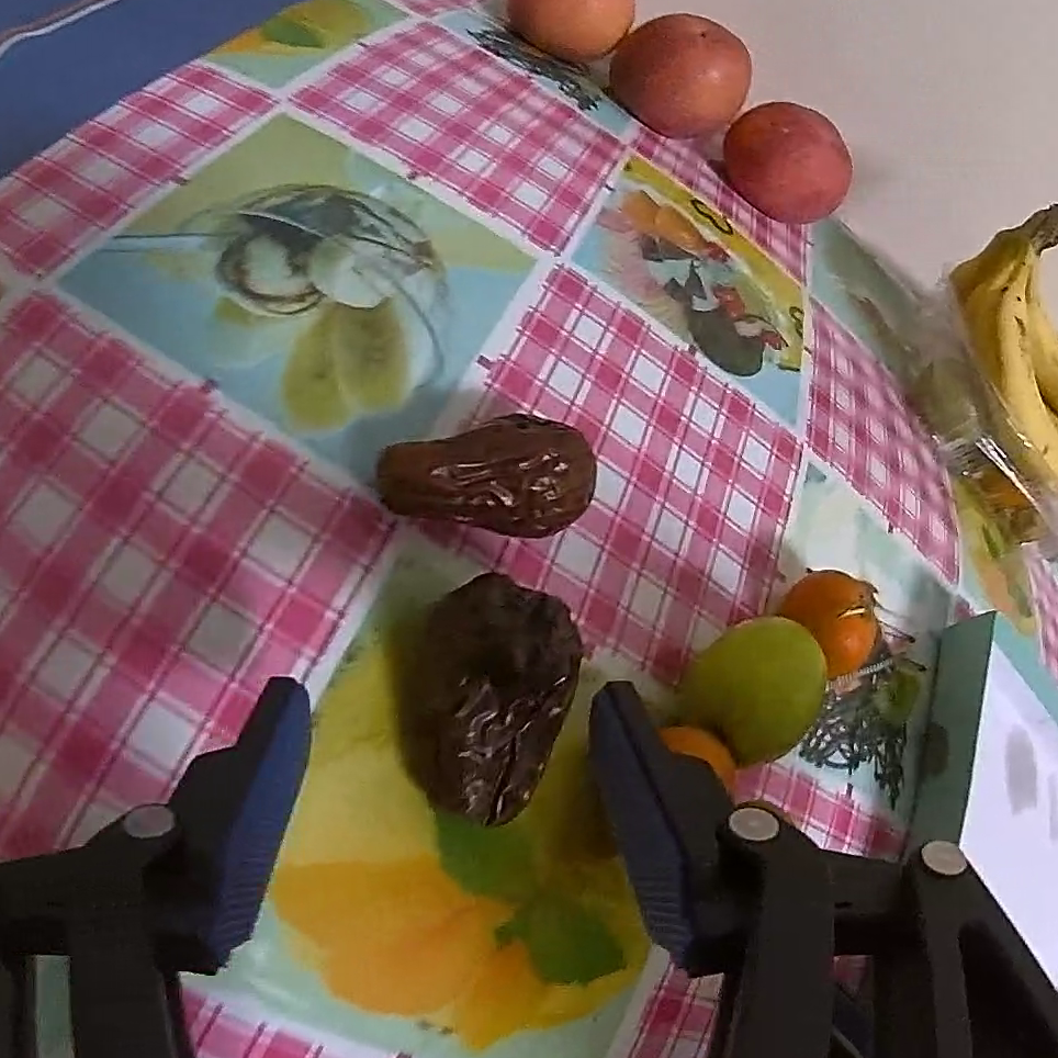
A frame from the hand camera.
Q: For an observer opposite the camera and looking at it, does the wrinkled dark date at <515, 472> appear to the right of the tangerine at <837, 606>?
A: Yes
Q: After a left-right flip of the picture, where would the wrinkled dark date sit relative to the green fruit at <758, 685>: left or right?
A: Right
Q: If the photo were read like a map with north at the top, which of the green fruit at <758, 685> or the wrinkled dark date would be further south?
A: The green fruit
